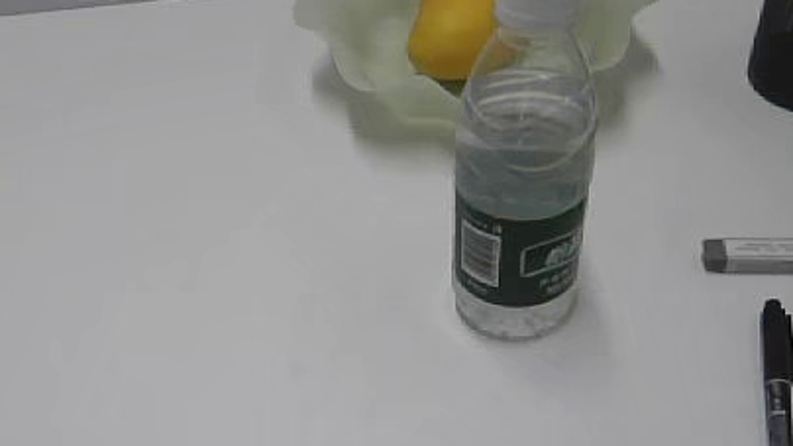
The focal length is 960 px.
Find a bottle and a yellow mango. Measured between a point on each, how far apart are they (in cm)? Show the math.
Bottle: at (527, 130), depth: about 36.9 cm
Yellow mango: at (452, 28), depth: about 55.4 cm
Difference in the image plane: about 10.2 cm
Depth difference = 55.4 - 36.9 = 18.5 cm
Straight-line distance = sqrt(difference in the image plane^2 + depth difference^2) = sqrt(10.2^2 + 18.5^2) = 21.1 cm
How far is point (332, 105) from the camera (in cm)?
58.8
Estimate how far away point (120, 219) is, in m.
0.531
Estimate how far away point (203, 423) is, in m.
0.435
